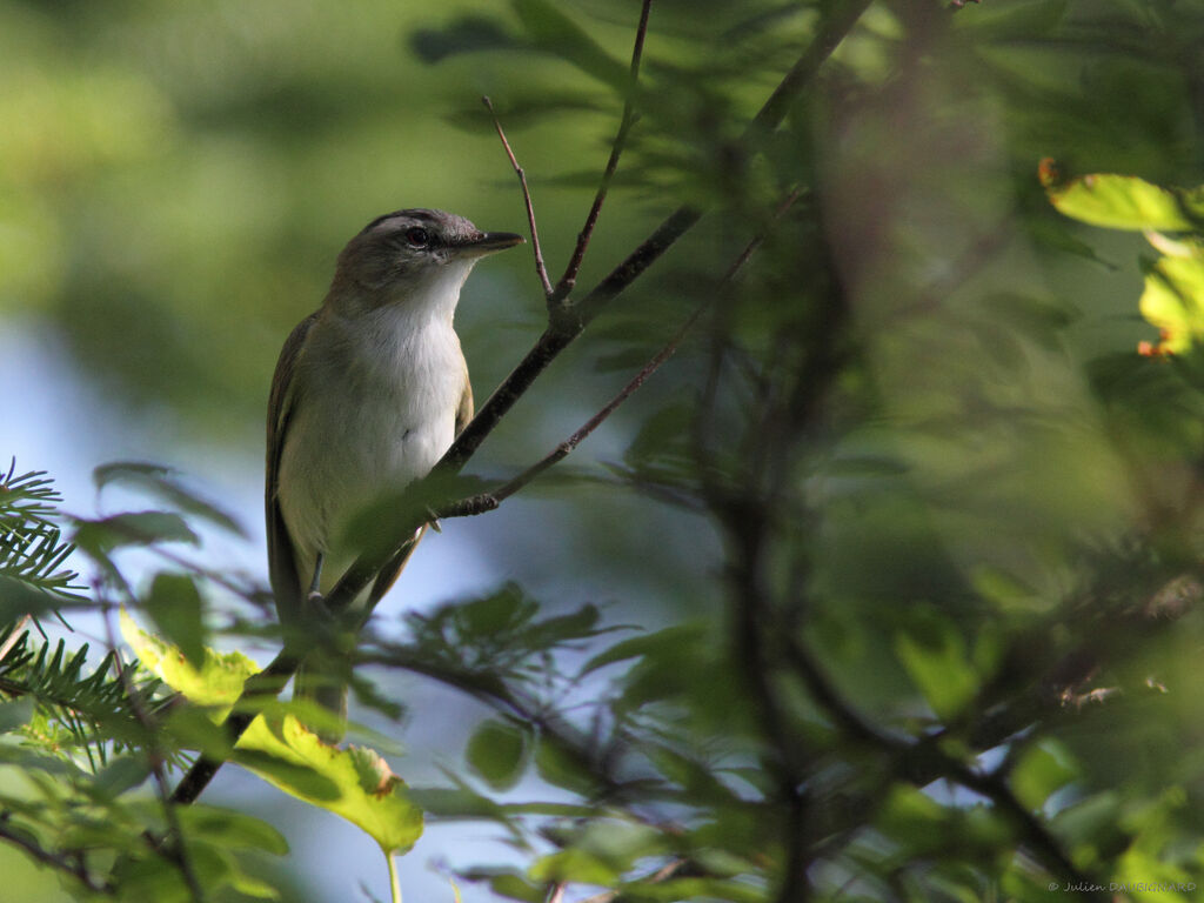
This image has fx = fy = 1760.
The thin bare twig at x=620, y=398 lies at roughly 39.1 cm from the camera.
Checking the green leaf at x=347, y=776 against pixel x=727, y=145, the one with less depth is pixel x=727, y=145.
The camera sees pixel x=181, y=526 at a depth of 33.5 cm.
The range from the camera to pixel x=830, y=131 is 32.3 cm.
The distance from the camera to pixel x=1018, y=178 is 33.0 cm.
